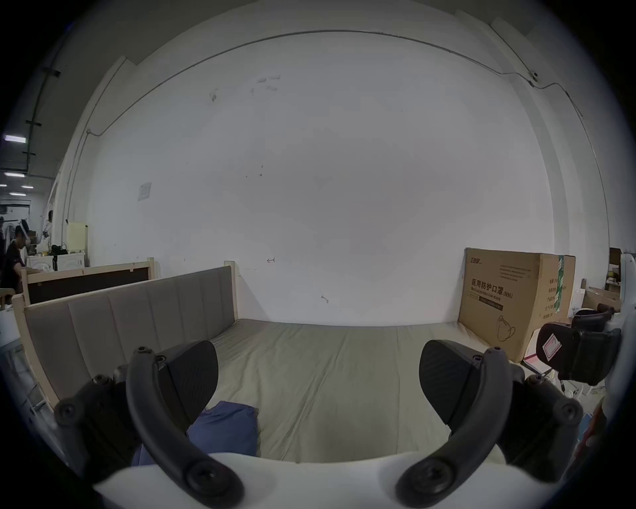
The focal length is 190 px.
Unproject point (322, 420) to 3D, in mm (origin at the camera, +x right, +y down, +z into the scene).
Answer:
(11, 463, 398)

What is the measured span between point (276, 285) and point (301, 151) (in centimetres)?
85.4

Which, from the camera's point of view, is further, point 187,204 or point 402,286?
point 187,204

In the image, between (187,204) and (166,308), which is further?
(187,204)

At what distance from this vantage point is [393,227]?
104.2 cm

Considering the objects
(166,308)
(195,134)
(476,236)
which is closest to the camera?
(166,308)

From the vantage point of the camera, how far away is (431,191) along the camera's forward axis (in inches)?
39.30

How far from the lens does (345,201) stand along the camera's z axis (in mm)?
1061

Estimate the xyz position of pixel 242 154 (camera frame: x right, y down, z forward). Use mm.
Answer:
(-518, -693, 1108)

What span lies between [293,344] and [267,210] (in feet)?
2.58

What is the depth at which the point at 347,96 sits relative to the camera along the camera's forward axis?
1006 mm

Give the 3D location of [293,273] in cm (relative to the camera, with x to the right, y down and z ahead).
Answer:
(-14.8, 10.7, 112.2)

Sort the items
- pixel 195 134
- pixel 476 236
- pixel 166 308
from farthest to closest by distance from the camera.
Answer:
pixel 195 134, pixel 476 236, pixel 166 308

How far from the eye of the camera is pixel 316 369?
2.147 feet

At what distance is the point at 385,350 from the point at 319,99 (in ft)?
5.21

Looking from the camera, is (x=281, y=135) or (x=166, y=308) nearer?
(x=166, y=308)

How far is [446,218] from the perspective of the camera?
1.00m

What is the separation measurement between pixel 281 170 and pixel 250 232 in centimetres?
43.4

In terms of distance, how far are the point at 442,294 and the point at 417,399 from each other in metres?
0.80

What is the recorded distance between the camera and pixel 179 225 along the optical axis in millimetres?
1188

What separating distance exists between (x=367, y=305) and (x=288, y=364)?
59.5cm

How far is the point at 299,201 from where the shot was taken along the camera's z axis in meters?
1.09

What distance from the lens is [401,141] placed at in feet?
3.26
